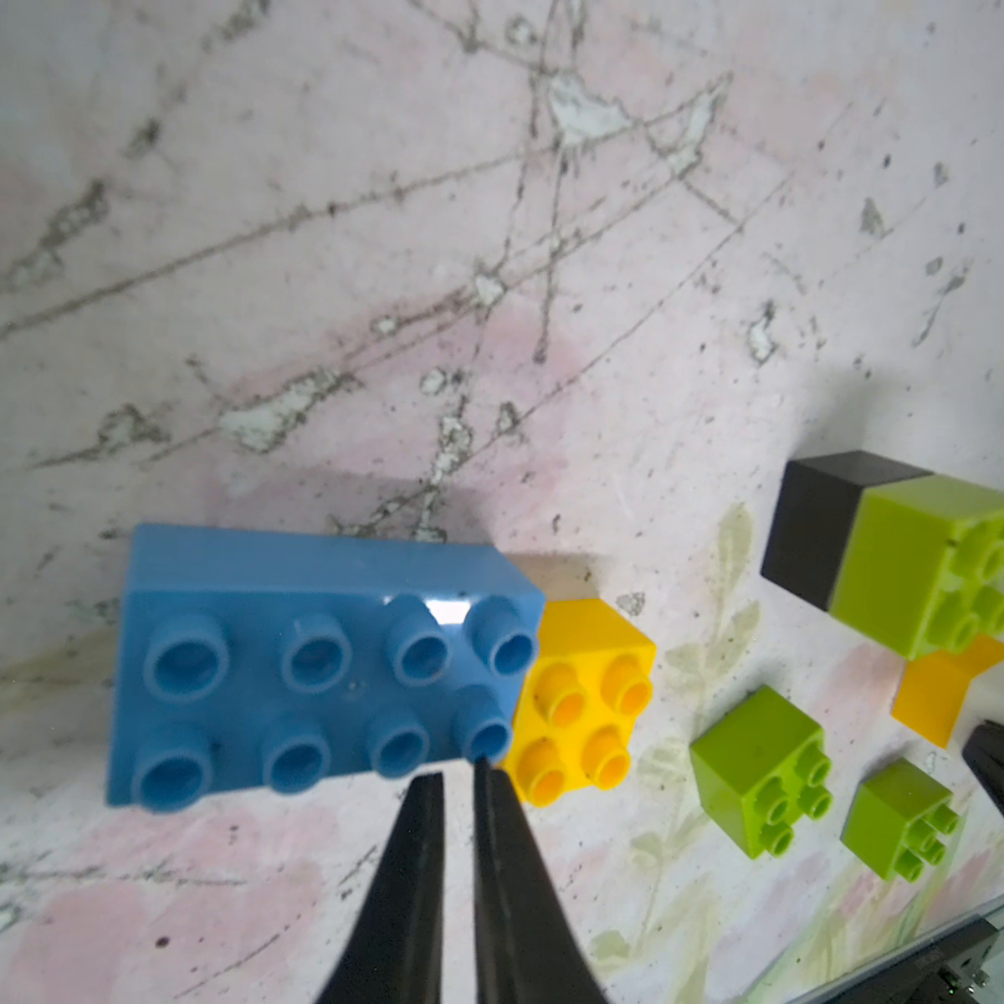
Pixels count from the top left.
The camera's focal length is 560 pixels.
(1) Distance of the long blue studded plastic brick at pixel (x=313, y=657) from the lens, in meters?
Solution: 0.079 m.
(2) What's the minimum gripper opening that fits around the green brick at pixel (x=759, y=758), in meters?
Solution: 0.040 m.
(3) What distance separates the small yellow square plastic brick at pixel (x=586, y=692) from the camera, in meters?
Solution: 0.101 m.
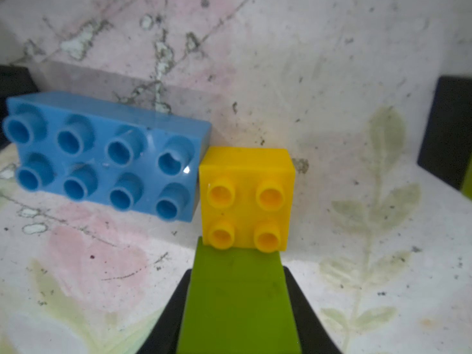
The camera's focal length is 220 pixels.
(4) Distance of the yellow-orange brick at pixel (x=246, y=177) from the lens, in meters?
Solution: 0.073 m.
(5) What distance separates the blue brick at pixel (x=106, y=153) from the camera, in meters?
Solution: 0.069 m.
